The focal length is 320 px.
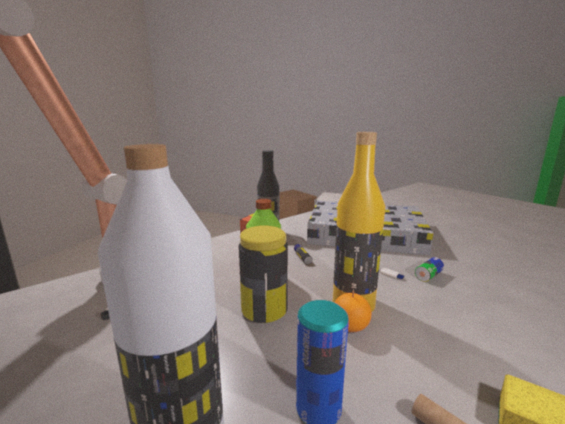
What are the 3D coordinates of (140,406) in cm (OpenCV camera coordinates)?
(-11.8, 16.3, 26.8)

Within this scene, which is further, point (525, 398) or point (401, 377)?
point (401, 377)

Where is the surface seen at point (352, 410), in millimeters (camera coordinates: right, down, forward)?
(81, 232, 379)

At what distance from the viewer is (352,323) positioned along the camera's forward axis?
1.587ft

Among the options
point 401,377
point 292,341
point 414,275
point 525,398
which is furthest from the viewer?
point 414,275

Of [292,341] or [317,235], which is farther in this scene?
[317,235]

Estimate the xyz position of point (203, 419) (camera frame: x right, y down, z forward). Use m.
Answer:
(-0.071, 0.187, 0.290)

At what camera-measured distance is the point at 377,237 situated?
51.1 cm

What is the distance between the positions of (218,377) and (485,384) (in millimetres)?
343

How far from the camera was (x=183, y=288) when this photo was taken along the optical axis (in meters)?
0.24

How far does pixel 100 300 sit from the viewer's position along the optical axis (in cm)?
58.9

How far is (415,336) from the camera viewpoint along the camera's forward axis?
1.642ft

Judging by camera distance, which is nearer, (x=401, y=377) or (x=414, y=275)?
(x=401, y=377)

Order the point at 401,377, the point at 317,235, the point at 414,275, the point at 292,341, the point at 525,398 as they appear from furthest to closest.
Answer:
the point at 317,235 > the point at 414,275 > the point at 292,341 > the point at 401,377 > the point at 525,398

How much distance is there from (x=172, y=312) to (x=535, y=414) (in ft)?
1.24

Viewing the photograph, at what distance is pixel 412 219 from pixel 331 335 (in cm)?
60.4

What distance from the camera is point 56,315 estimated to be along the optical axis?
0.55 metres

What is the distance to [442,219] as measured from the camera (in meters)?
1.01

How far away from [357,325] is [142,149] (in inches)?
15.65

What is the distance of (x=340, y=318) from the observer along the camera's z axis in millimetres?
327

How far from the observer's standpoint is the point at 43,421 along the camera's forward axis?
0.36 metres

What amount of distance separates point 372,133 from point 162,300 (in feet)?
1.23

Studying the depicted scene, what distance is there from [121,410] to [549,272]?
827mm
